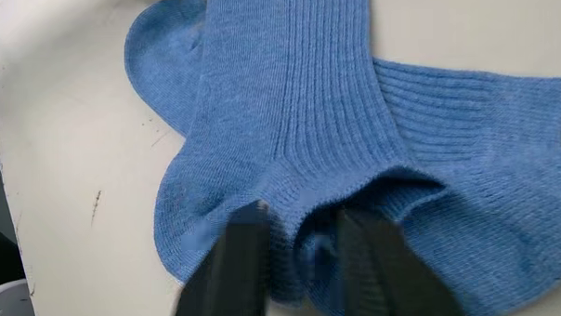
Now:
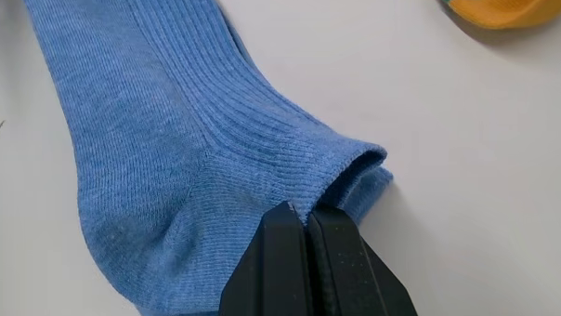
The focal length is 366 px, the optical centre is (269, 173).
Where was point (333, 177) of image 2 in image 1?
moved
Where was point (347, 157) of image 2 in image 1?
moved
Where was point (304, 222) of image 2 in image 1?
on the gripper
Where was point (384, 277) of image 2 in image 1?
on the gripper
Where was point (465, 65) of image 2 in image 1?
out of view
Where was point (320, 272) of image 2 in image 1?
on the gripper
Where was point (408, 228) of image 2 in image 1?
out of view
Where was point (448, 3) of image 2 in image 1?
out of view
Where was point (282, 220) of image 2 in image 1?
on the gripper
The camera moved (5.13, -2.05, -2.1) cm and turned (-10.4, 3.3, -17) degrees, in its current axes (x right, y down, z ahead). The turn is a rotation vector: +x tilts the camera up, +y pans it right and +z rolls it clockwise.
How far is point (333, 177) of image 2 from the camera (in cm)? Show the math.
Same point in image 1: it moved, so can't triangulate
Estimated depth ≈ 8.9 cm
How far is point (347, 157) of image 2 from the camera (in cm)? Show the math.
Same point in image 1: it moved, so can't triangulate
Estimated depth ≈ 9.2 cm
